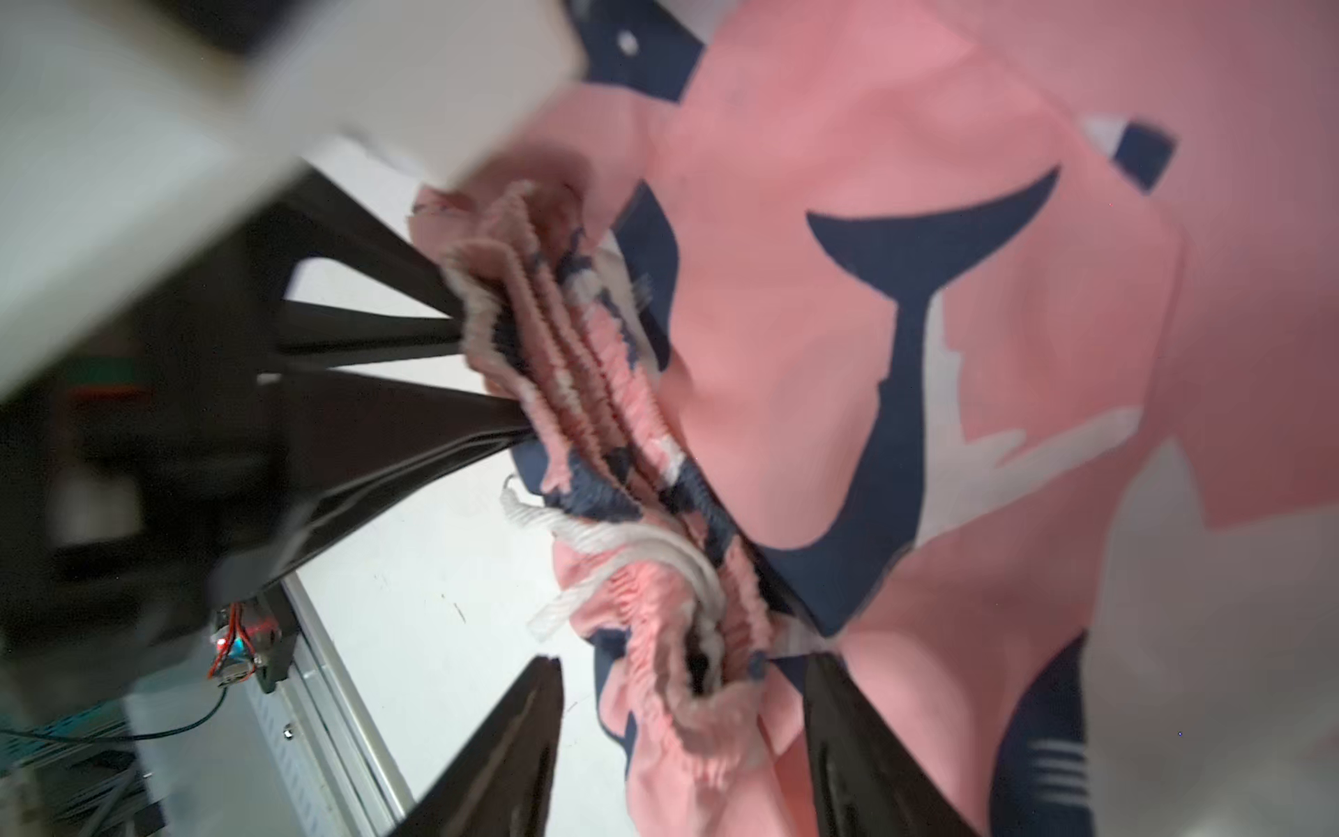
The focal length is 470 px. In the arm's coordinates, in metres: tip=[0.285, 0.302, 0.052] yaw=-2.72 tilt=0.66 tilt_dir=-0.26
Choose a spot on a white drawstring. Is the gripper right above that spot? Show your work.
White drawstring: pixel (644, 542)
Spot straight below the gripper: (733, 620)
Offset right in the picture ≈ -0.022 m
Offset up in the picture ≈ 0.017 m
Picture right, in the arm's axes = (cos(yaw), sin(yaw)) = (cos(-2.72), sin(-2.72)) = (-0.912, -0.409)
Picture up, in the arm's axes = (-sin(yaw), cos(yaw)) = (0.409, -0.912)
Move = offset right × picture right + offset up × picture up = -0.022 × (-0.912, -0.409) + 0.017 × (0.409, -0.912) = (0.027, -0.007) m
New position = tip + move = (0.285, 0.302) + (0.027, -0.007) = (0.312, 0.295) m
Length of the move = √(0.027² + (-0.007)²) = 0.028 m
Lined up (within 0.02 m)? 0.028 ≥ 0.02, so no
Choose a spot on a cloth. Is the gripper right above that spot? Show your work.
Cloth: pixel (973, 242)
Spot straight below the gripper: (733, 620)
Offset right in the picture ≈ 0.049 m
Offset up in the picture ≈ 0.085 m
Picture right, in the arm's axes = (cos(yaw), sin(yaw)) = (cos(-2.72), sin(-2.72)) = (-0.912, -0.409)
Picture up, in the arm's axes = (-sin(yaw), cos(yaw)) = (0.409, -0.912)
Move = offset right × picture right + offset up × picture up = 0.049 × (-0.912, -0.409) + 0.085 × (0.409, -0.912) = (-0.010, -0.098) m
New position = tip + move = (0.285, 0.302) + (-0.010, -0.098) = (0.275, 0.204) m
Length of the move = √((-0.010)² + (-0.098)²) = 0.099 m
Lined up (within 0.02 m)? 0.099 ≥ 0.02, so no
